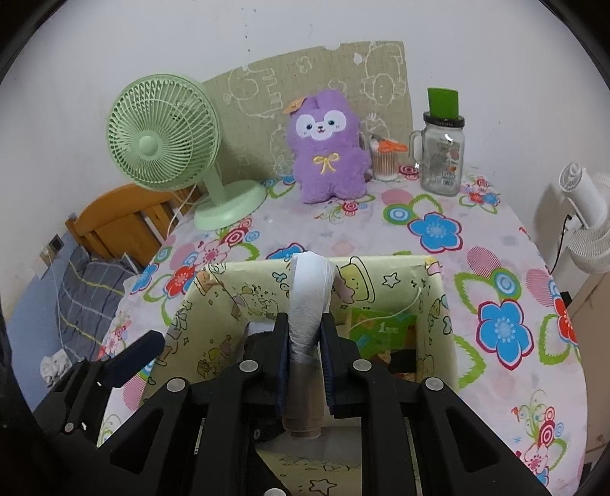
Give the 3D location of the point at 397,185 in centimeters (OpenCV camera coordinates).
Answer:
(17.7, -14.3, 40.1)

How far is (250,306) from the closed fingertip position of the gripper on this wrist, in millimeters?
107

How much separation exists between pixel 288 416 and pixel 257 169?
53.9cm

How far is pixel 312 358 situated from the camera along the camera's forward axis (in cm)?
10.5

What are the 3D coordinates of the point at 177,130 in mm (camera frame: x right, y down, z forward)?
(-180, -189, 265)

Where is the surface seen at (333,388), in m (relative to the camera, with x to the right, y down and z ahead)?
(0.010, 0.043, 0.070)

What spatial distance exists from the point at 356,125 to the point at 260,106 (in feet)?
0.703

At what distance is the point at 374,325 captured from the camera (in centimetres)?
16.0

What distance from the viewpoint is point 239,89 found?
39.0 centimetres

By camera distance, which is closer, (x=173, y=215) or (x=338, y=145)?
(x=338, y=145)

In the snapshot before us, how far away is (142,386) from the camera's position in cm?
22.3

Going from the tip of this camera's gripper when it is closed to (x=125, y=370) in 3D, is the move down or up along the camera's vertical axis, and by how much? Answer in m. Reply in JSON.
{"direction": "down", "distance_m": 0.030}

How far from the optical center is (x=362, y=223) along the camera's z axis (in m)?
0.346

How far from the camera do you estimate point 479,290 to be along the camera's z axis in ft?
0.705

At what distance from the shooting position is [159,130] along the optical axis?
255 mm

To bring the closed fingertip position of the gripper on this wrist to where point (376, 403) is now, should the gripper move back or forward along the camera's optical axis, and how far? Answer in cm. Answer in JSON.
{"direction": "back", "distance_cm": 7.1}

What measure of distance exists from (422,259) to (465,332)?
11.7 centimetres

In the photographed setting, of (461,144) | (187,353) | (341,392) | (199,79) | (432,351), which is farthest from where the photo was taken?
(199,79)

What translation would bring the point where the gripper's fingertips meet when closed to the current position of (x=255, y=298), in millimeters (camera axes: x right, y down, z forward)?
(-44, -2, 81)

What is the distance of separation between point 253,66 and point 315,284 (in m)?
0.482

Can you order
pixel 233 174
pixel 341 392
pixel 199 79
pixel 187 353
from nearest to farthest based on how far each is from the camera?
pixel 341 392, pixel 187 353, pixel 199 79, pixel 233 174

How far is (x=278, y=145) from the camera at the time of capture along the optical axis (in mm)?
482

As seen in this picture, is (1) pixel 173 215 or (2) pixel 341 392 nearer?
(2) pixel 341 392

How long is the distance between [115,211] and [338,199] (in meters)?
0.796

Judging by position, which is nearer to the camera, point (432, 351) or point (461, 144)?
point (432, 351)

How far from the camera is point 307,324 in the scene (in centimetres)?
10.7

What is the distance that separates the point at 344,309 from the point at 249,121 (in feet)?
1.502
